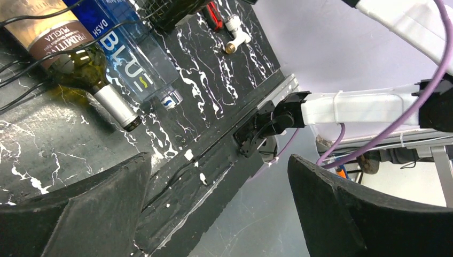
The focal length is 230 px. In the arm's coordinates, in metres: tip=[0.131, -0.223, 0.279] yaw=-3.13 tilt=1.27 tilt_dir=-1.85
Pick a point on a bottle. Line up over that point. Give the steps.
Bottle: at (47, 36)
Going straight down, the gripper lands at: (96, 179)
Error right in the image ≈ -0.096 m
Error up in the image ≈ 0.150 m
Image right, in the arm's axes = (cos(yaw), sin(yaw)) = (cos(-3.13), sin(-3.13)) = (-1.000, -0.012)
Image up, in the arm's axes = (-sin(yaw), cos(yaw)) = (0.012, -1.000)
Move = error right * image right + error up * image up = -0.096 * (-1.000, -0.012) + 0.150 * (0.012, -1.000) = (0.098, -0.149) m
Target = tip + move = (0.131, -0.223) + (0.098, -0.149) = (0.229, -0.372) m
Length of the move = sqrt(0.098^2 + (-0.149)^2) = 0.178 m
Already lined up (within 0.02 m)? 0.178 >= 0.02, so no
